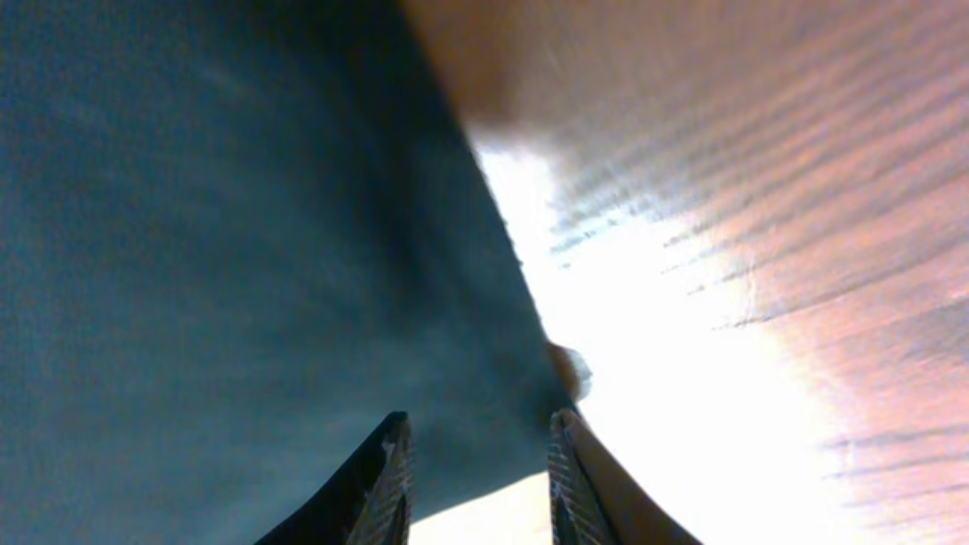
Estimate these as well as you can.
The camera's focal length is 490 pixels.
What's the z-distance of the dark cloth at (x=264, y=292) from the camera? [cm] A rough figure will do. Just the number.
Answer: 12
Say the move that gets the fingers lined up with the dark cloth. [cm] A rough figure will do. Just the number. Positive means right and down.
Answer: -5, -2
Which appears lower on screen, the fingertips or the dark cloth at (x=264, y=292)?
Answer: the fingertips
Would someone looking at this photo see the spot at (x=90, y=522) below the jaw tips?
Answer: yes
